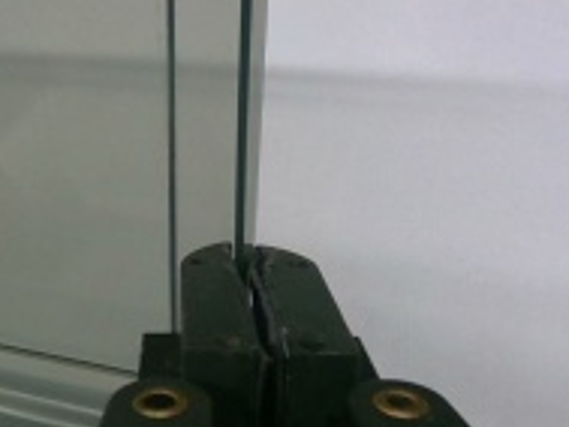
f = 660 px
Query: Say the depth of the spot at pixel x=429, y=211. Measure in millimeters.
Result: Close to 190 mm.
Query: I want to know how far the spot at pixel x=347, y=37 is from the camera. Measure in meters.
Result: Maybe 0.234 m.
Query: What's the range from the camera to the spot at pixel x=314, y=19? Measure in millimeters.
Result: Somewhere near 240 mm.
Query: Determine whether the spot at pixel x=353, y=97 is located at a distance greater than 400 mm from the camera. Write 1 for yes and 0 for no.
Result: 0
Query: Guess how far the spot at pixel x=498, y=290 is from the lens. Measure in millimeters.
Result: Depth: 175 mm.
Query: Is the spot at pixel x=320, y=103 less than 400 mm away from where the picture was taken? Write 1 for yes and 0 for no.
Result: 1
